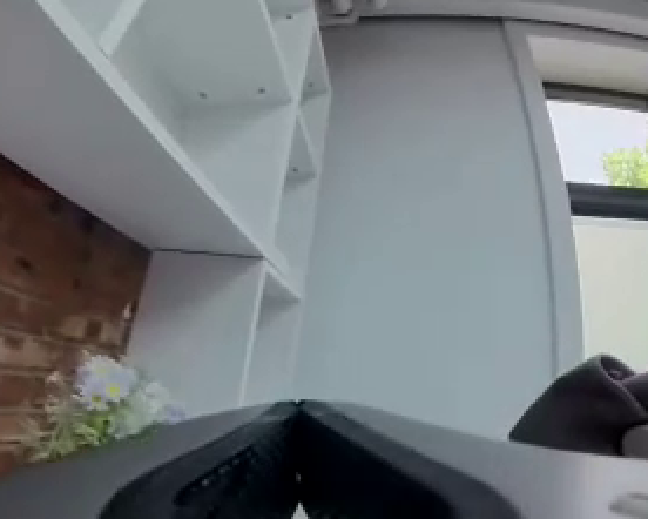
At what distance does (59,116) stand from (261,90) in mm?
448

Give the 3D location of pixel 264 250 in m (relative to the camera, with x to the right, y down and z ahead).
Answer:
(-0.095, -0.015, 0.556)

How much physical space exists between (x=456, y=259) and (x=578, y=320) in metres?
0.456

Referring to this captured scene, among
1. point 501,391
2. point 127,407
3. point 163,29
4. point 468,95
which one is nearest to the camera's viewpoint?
point 127,407

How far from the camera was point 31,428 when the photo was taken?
1.403 feet

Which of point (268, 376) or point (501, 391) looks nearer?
point (268, 376)

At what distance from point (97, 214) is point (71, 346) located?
0.783 feet

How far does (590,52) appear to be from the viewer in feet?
4.751

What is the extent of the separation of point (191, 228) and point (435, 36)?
1621mm

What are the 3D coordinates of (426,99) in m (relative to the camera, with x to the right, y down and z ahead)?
(0.432, -0.660, 1.365)

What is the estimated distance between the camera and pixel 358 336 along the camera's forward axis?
109.6 cm

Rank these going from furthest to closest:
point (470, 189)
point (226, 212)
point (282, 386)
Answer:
point (470, 189)
point (282, 386)
point (226, 212)

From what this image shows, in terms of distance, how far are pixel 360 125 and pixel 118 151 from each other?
1192 mm

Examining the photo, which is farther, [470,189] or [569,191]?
[569,191]

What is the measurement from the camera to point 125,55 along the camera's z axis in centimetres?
48.9

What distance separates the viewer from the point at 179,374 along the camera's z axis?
0.529 m

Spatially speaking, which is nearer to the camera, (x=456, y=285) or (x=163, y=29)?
(x=163, y=29)

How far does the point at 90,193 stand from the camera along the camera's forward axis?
0.408 m

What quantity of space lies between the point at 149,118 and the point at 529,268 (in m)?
1.193

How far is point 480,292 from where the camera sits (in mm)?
1097

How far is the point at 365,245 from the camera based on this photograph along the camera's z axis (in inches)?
46.80

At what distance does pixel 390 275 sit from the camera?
114.6 centimetres

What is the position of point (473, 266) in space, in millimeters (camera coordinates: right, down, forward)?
(491, 27, 1126)
